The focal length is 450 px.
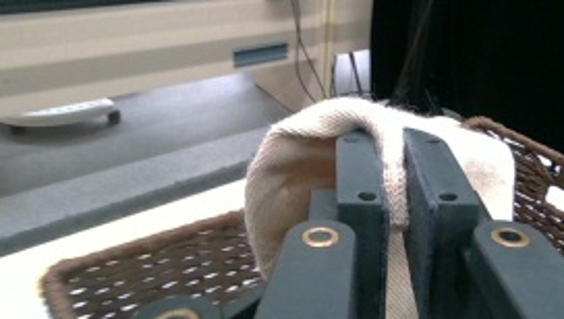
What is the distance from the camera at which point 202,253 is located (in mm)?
312

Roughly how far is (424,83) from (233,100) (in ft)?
3.08

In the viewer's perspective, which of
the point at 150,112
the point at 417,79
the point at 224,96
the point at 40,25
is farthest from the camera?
the point at 224,96

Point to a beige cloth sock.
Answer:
(301, 172)

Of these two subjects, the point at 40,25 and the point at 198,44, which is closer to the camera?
the point at 40,25

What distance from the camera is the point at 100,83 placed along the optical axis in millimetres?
1416

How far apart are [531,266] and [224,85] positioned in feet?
7.56

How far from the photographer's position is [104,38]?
4.433ft

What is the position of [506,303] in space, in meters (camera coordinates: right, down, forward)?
(0.030, 0.019, 0.058)

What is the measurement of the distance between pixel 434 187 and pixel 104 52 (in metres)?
1.44

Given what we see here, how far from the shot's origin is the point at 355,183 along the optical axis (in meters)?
0.09

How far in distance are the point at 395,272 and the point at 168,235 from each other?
0.715 feet

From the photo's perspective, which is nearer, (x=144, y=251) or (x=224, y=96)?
(x=144, y=251)

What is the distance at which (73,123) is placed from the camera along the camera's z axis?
73.81 inches

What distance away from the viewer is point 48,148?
181.7cm

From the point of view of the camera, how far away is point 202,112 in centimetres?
206.2

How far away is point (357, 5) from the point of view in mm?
1718

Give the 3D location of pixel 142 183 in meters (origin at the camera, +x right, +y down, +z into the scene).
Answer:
(-0.471, 0.080, 1.620)
